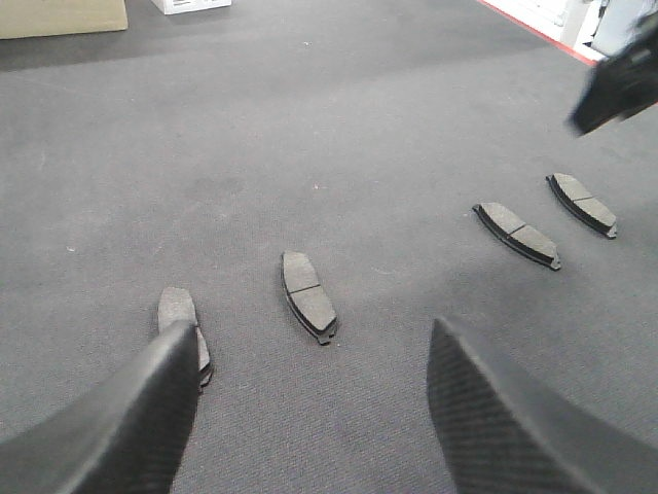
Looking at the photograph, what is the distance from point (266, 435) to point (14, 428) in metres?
0.188

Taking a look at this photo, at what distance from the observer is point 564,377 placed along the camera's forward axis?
442mm

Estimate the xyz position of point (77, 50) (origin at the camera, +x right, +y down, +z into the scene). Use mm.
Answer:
(-397, -290, 850)

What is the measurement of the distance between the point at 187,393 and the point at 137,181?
0.533 meters

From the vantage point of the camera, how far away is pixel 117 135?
2.213 feet

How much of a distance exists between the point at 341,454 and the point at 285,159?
14.96 inches

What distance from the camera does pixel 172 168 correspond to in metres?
0.628

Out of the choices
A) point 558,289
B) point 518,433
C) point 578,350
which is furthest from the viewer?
point 558,289

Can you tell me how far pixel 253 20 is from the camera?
39.03 inches

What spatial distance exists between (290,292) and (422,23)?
75.8cm

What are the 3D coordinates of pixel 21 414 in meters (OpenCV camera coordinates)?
(-0.226, 0.144, 0.391)

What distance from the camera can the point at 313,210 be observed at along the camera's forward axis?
584 millimetres

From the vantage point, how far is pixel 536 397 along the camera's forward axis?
3.43 inches

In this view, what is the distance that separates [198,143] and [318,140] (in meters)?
0.159

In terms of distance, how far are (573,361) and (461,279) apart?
12.2 centimetres

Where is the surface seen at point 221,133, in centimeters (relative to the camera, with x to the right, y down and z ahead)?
(-13.0, -12.6, 69.2)

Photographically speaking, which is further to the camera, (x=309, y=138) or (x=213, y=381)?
(x=309, y=138)

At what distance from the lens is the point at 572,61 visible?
36.46 inches

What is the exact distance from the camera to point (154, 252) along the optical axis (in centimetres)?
52.2

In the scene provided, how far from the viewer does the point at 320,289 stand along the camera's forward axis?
1.584 ft

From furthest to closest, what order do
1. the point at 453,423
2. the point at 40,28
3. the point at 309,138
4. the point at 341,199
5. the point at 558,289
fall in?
the point at 40,28
the point at 309,138
the point at 341,199
the point at 558,289
the point at 453,423

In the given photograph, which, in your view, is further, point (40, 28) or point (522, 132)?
point (40, 28)

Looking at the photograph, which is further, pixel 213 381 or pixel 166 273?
pixel 166 273
